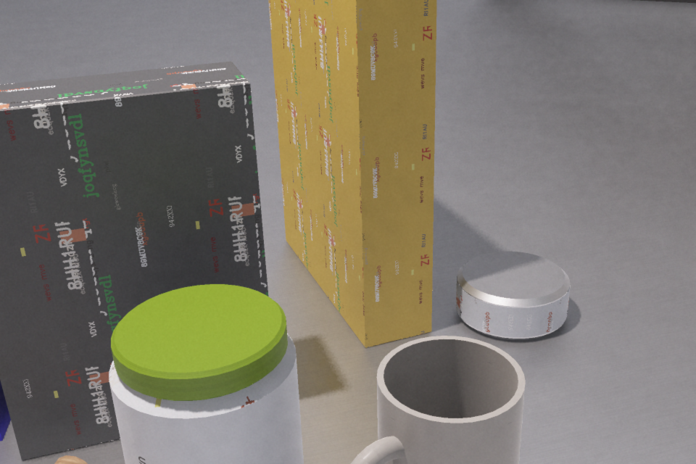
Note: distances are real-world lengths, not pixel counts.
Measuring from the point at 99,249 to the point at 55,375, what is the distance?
8.4cm

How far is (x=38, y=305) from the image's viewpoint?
442mm

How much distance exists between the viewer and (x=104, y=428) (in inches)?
19.15

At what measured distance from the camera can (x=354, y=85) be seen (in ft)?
1.638

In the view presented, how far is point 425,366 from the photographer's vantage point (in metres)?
0.384

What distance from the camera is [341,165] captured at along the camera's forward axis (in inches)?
21.78

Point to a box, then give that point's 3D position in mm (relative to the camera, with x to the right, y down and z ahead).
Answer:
[113, 227], at (-130, -3, 437)

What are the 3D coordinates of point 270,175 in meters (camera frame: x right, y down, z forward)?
(-0.090, -0.066, 0.907)

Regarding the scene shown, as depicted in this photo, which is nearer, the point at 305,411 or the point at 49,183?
the point at 49,183

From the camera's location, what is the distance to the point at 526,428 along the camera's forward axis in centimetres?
49.0

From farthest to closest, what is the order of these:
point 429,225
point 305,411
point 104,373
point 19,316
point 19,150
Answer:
1. point 429,225
2. point 305,411
3. point 104,373
4. point 19,316
5. point 19,150

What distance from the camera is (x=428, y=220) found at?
553mm

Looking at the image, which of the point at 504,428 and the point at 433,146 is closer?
the point at 504,428

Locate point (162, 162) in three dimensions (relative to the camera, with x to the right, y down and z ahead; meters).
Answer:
(-0.102, -0.038, 0.431)

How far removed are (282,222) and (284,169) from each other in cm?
9.5

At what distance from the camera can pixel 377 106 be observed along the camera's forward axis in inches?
19.83

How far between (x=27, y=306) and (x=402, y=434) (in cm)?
23.2

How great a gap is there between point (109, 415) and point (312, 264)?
0.237 metres

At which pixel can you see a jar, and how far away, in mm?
(206, 379), 336 mm
